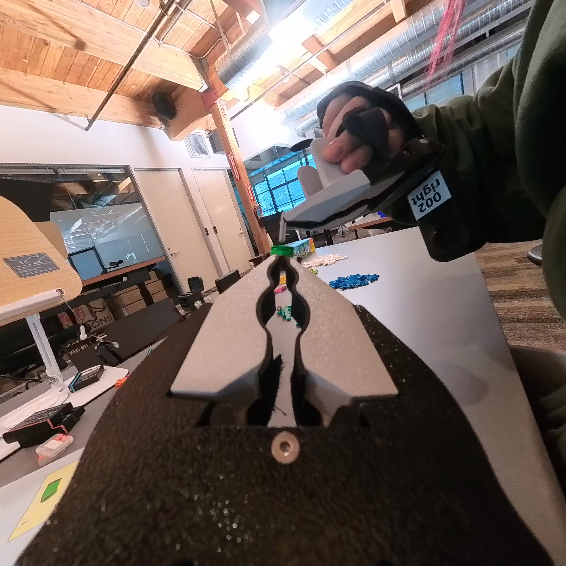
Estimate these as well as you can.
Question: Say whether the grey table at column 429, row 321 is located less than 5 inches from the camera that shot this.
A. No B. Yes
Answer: A. No

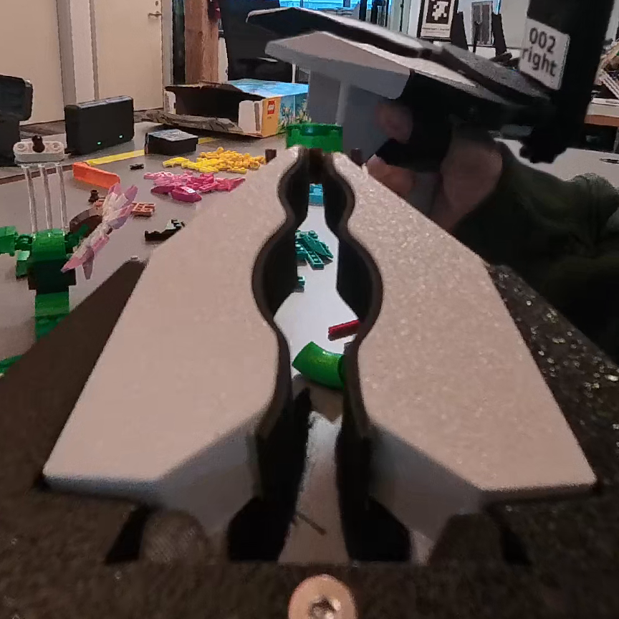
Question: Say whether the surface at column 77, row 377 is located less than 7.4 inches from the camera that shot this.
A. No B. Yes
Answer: B. Yes

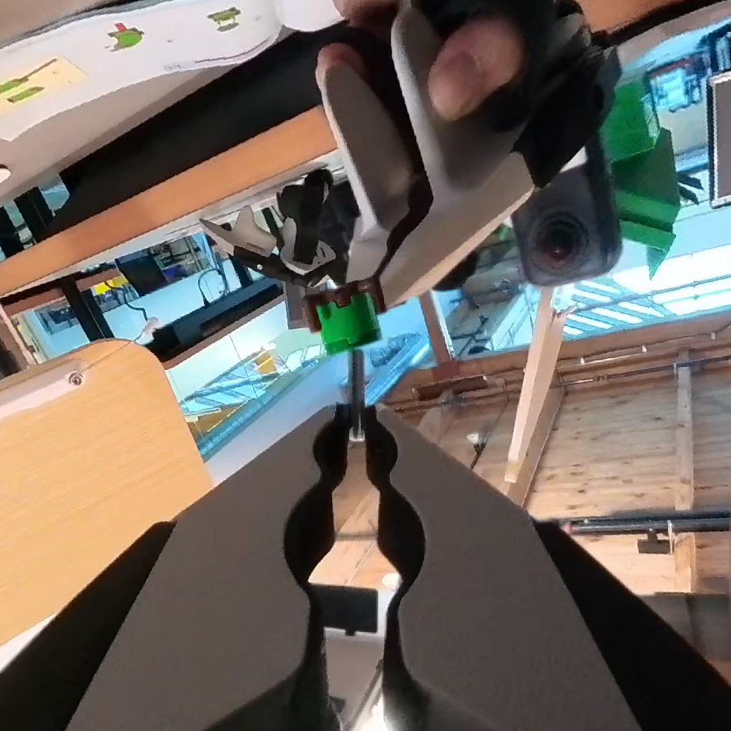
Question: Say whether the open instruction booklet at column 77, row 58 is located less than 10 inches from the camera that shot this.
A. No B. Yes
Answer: A. No

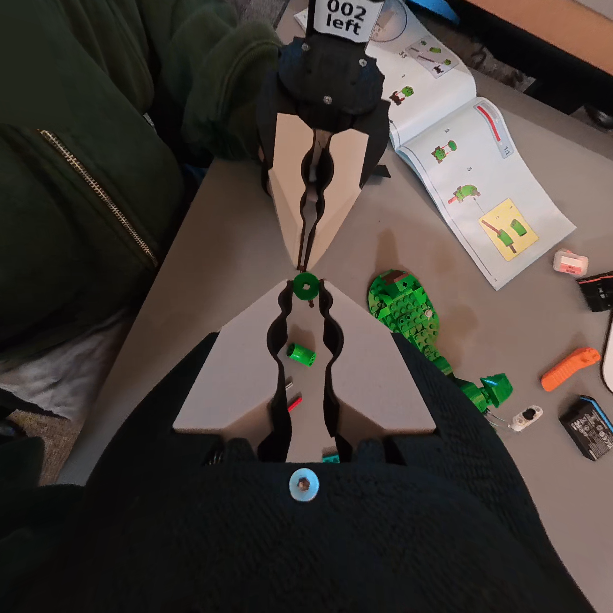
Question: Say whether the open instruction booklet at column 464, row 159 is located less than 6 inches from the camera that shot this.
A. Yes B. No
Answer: B. No

